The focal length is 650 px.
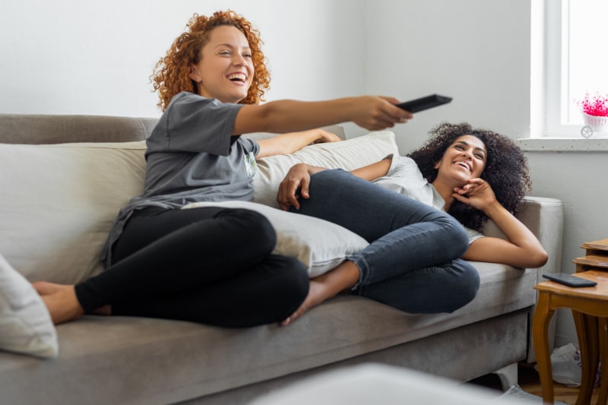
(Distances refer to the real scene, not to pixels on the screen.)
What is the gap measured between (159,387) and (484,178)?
145 centimetres

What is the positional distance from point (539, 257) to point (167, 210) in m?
1.13

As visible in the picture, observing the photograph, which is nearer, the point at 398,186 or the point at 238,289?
the point at 238,289

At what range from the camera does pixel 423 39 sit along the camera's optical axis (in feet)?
9.62

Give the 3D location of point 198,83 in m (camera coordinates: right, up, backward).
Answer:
(-0.31, 0.35, -1.92)

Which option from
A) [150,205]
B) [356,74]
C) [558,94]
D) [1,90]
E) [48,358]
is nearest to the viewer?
[48,358]

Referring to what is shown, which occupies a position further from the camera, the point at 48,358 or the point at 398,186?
the point at 398,186

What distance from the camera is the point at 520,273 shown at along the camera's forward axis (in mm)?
1976

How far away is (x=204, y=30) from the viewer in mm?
1920

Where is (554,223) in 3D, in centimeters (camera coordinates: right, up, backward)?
(86, -7, -220)

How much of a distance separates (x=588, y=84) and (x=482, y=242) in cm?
100

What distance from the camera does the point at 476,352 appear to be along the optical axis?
1.86 meters

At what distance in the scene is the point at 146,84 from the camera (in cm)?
231

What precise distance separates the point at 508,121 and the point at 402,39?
2.31 ft

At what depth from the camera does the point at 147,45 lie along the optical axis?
7.59 feet

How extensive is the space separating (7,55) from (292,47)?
48.9 inches

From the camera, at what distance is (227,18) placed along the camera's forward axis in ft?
6.40

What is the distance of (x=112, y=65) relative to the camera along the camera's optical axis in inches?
87.1

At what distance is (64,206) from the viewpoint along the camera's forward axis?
59.9 inches

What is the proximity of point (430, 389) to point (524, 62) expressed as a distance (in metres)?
2.37

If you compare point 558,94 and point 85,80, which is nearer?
point 85,80

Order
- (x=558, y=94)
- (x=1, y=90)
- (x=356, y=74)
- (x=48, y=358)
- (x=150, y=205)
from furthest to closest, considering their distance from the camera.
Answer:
(x=356, y=74) → (x=558, y=94) → (x=1, y=90) → (x=150, y=205) → (x=48, y=358)

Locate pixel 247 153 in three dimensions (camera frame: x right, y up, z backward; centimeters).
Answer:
(-16, 14, -181)
